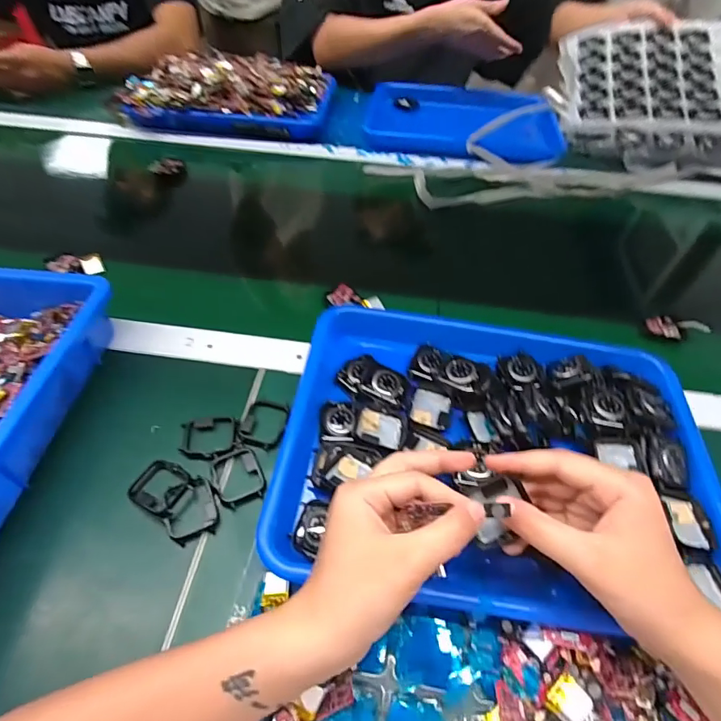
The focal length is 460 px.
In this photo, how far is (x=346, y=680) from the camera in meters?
0.273

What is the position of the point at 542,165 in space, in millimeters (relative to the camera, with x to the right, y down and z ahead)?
(286, -306, 714)

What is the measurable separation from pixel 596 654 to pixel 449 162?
0.657 m

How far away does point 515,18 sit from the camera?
103.0 cm

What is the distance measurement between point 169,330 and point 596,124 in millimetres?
706

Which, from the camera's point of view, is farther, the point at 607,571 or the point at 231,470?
the point at 231,470

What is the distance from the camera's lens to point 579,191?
2.219ft

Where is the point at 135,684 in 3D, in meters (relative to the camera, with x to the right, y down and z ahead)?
(-0.113, 0.162, 0.228)

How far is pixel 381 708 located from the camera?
10.81 inches

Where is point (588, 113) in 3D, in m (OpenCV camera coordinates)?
(0.363, -0.394, 0.726)

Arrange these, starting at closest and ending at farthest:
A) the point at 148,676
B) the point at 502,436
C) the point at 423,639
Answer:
the point at 148,676
the point at 423,639
the point at 502,436

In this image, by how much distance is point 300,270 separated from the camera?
173.0 centimetres

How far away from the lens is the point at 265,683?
221mm

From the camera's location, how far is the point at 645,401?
1.243 feet

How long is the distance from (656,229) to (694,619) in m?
1.843

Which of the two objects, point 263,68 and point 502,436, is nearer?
point 502,436

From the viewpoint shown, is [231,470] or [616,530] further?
[231,470]

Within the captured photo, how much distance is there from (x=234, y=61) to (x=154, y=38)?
234 mm

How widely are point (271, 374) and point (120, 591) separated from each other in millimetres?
207

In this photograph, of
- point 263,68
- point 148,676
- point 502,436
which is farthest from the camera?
point 263,68

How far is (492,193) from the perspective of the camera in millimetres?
662

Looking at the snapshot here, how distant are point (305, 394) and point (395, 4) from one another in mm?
942

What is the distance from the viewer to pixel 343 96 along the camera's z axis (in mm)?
881
